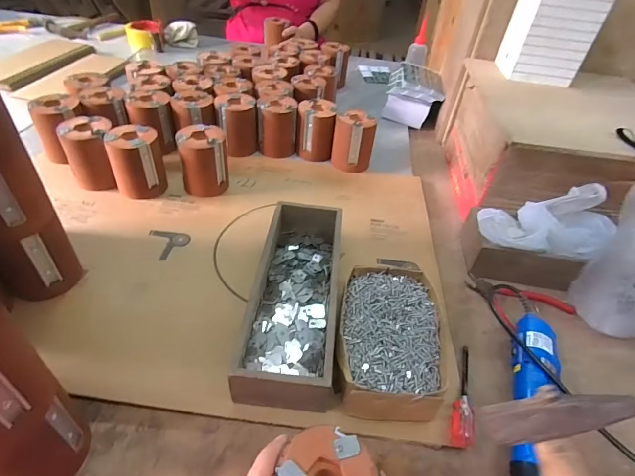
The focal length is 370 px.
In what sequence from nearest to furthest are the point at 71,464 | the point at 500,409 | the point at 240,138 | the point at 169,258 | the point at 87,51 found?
1. the point at 500,409
2. the point at 71,464
3. the point at 169,258
4. the point at 240,138
5. the point at 87,51

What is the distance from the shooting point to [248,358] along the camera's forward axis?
0.391 meters

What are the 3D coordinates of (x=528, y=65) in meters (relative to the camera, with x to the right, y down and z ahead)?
(0.359, -0.294, 0.639)

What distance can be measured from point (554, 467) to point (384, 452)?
0.745 feet

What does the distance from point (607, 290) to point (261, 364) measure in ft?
1.458

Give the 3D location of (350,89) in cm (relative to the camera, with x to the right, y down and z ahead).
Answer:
(9.3, -42.0, 105.7)

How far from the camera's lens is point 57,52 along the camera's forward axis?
3.246ft

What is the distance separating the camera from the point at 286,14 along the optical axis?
1.289 m

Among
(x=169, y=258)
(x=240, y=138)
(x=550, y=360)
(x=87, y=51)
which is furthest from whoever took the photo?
(x=87, y=51)

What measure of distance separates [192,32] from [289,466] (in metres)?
1.239

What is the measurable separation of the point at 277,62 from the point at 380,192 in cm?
42.7

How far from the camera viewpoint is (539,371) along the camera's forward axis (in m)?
0.421

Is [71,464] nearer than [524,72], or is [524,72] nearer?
[71,464]

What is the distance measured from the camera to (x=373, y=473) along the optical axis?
286mm

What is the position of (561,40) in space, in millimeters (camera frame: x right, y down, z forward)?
(397, -321, 608)

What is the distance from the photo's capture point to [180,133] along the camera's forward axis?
0.619 m

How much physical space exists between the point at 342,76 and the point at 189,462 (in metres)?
0.938

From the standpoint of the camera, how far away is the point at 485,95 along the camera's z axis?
61.9cm

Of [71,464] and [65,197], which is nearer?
[71,464]

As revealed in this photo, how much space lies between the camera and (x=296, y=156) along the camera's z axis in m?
0.776

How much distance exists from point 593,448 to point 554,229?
26.9cm

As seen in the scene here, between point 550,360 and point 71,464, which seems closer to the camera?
point 71,464

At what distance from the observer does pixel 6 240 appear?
40.7 centimetres
